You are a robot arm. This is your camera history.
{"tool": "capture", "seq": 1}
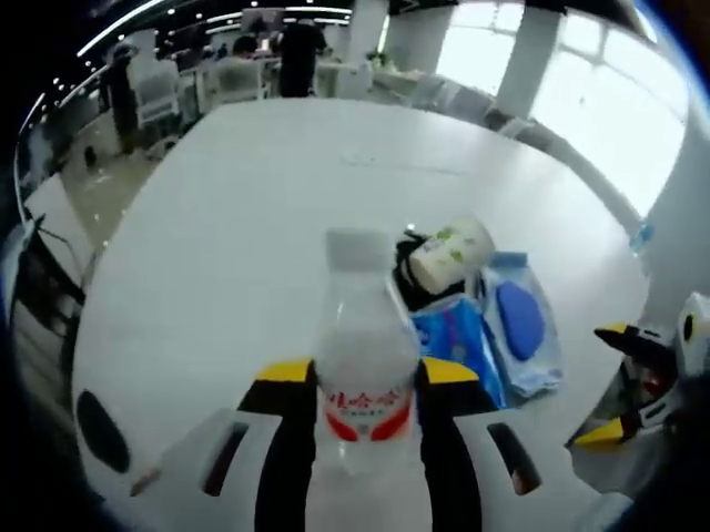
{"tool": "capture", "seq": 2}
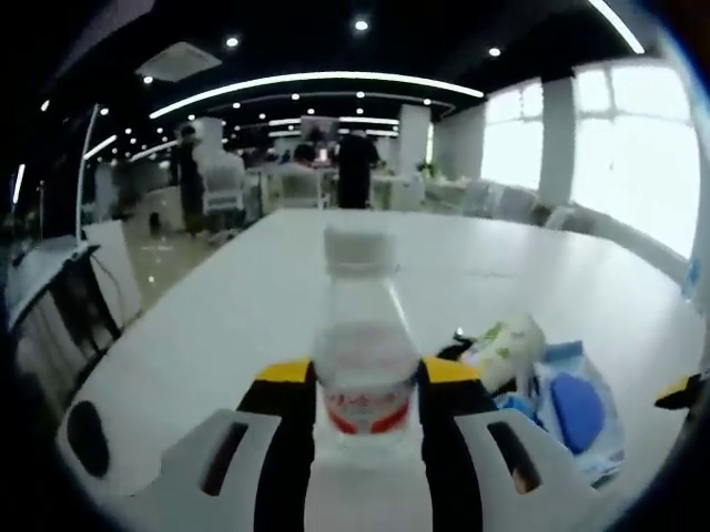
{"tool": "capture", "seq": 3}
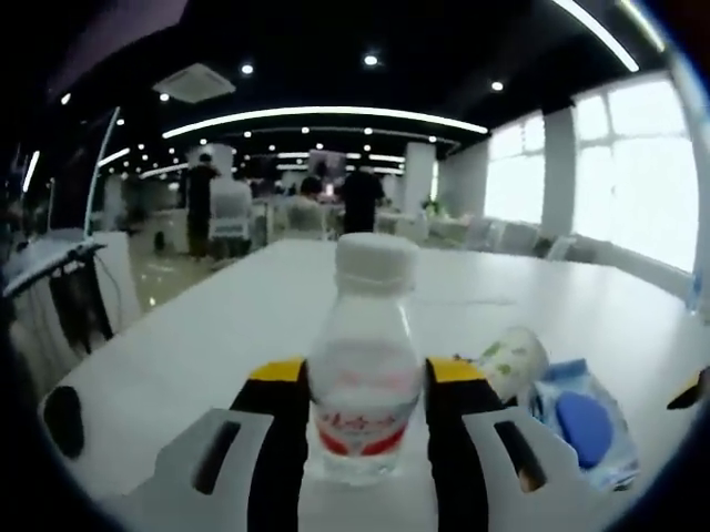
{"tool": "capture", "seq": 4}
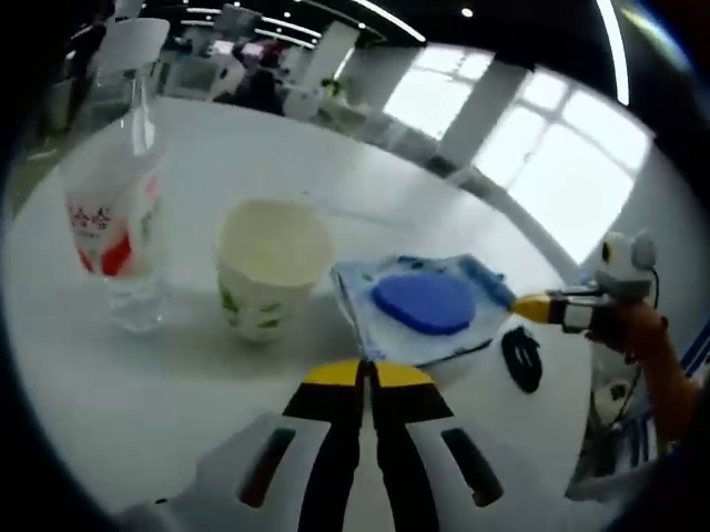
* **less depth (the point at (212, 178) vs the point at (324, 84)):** point at (212, 178)
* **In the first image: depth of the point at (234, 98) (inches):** 62.1
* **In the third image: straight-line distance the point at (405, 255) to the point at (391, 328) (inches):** 1.1
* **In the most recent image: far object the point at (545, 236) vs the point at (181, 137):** point at (545, 236)
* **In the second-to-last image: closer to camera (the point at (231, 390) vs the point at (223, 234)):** point at (231, 390)
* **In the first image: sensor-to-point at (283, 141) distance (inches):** 18.5
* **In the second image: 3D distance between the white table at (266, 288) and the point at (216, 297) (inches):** 3.7
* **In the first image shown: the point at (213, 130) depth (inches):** 19.6
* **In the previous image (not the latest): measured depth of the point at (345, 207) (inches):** 105.9
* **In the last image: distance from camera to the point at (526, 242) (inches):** 52.5
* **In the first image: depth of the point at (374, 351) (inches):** 3.6
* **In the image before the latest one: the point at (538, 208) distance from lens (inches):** 101.4
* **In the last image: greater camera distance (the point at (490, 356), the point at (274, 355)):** point at (490, 356)
